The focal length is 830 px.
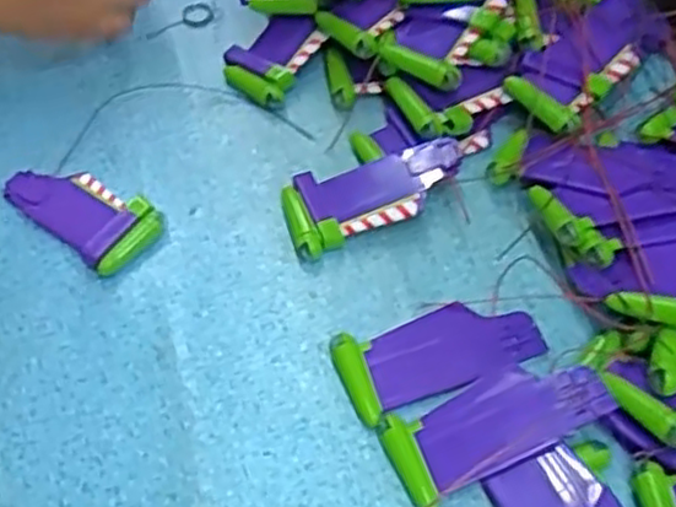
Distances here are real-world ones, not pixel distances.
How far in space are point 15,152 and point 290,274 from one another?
6.77 inches

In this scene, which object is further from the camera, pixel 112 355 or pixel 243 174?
pixel 243 174

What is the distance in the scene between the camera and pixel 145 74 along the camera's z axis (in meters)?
0.478

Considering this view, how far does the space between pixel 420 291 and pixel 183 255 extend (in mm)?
118

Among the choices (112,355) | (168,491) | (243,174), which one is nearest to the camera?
(168,491)

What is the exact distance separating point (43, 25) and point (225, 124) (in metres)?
0.118

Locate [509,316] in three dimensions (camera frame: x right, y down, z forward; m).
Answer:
(0.078, 0.028, 0.382)

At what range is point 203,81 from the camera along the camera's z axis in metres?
0.471

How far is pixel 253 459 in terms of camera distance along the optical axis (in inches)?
13.94

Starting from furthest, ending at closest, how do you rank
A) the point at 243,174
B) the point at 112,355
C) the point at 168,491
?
the point at 243,174, the point at 112,355, the point at 168,491

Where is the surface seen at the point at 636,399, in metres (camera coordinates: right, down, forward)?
(0.117, 0.058, 0.334)

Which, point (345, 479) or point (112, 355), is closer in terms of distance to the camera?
point (345, 479)

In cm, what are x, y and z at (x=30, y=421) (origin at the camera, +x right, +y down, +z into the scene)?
(-13.9, 7.6, 36.6)

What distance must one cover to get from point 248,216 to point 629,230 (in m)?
0.181

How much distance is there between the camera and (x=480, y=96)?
43.2cm

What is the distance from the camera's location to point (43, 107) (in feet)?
1.524

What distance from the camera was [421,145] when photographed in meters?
0.416

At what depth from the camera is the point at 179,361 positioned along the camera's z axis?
1.245ft

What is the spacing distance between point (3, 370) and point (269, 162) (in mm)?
170

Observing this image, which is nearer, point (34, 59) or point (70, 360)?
point (70, 360)

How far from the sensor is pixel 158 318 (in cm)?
39.2

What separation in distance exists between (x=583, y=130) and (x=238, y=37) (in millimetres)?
198

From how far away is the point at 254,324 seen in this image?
1.270 ft
